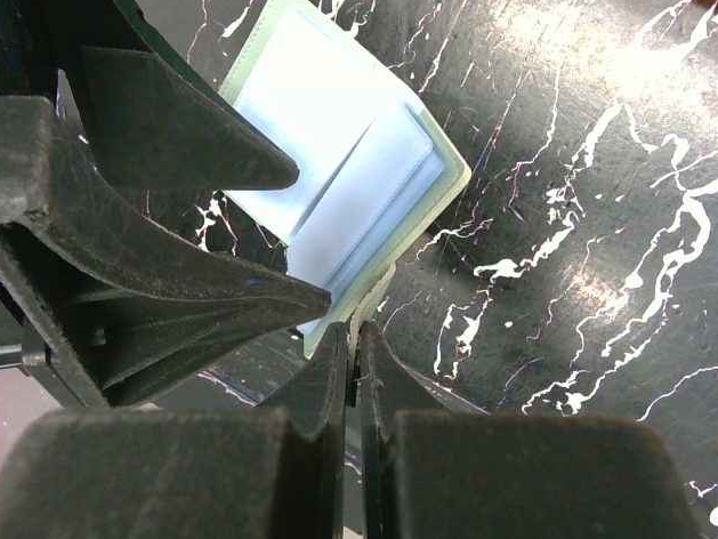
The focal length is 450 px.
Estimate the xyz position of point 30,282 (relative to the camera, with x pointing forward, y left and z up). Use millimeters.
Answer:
(74, 55, -2)

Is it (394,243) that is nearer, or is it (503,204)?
(394,243)

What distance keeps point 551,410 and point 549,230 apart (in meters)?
0.099

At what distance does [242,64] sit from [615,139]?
0.577ft

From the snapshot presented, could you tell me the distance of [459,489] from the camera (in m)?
0.030

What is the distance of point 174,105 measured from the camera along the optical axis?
0.153 metres

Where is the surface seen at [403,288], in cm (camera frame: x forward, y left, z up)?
(24.0, -2.4, -1.0)

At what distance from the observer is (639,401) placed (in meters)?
0.220

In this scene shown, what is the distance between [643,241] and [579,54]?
0.085 m

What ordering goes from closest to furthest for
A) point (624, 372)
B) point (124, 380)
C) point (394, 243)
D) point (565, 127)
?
point (124, 380)
point (394, 243)
point (565, 127)
point (624, 372)

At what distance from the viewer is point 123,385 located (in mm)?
129

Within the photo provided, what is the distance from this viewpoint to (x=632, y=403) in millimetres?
222

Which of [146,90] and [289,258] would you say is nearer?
[146,90]

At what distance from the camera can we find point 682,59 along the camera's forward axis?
0.569 ft

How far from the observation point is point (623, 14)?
17.4 cm

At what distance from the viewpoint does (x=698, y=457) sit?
0.221 metres

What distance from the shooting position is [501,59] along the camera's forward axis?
192mm

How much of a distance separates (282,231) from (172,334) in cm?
12.1

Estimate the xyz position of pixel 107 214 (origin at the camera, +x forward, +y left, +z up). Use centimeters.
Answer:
(8.2, 4.6, 1.0)

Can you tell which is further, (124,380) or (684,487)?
(684,487)

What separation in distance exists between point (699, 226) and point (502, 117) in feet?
0.314

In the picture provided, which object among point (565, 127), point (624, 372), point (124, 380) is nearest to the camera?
point (124, 380)

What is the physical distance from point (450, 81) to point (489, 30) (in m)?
0.025
